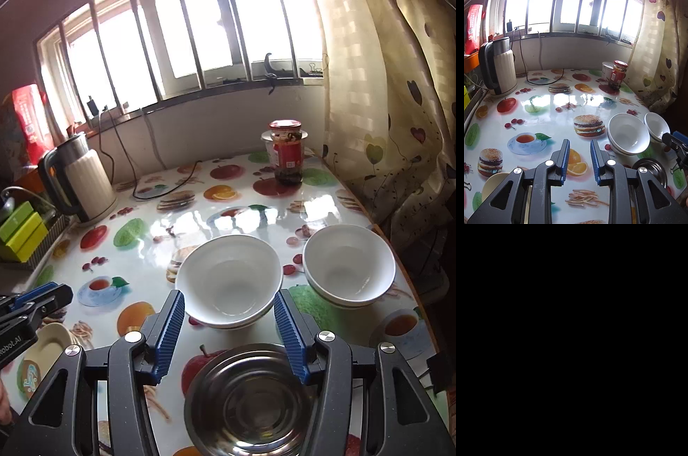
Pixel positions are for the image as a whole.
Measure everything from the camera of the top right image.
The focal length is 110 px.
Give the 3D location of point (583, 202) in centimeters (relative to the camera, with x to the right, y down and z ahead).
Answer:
(1.3, 18.6, 15.8)

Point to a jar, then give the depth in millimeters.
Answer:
[618, 74], 422 millimeters

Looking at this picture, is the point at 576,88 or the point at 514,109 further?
the point at 576,88

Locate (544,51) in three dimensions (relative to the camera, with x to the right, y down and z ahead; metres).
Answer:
(-0.178, -0.344, 0.513)

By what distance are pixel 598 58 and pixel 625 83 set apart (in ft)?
0.744

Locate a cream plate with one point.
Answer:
[493, 183]

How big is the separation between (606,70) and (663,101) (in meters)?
0.423

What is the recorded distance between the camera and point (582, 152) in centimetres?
24.6

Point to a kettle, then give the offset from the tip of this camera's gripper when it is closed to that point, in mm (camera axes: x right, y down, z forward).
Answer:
(499, 65), offset (-285, -211, 155)

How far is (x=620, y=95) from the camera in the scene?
454 millimetres

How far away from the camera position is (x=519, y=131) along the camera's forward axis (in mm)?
265

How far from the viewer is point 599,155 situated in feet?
0.282

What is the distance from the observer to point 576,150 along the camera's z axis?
24.9 cm

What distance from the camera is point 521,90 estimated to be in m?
0.406

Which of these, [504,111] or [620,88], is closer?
[504,111]

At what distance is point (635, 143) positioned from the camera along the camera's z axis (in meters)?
0.230

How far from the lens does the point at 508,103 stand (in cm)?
34.0

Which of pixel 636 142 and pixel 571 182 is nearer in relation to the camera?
pixel 571 182

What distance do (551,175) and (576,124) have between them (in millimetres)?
243

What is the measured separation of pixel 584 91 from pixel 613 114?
159mm
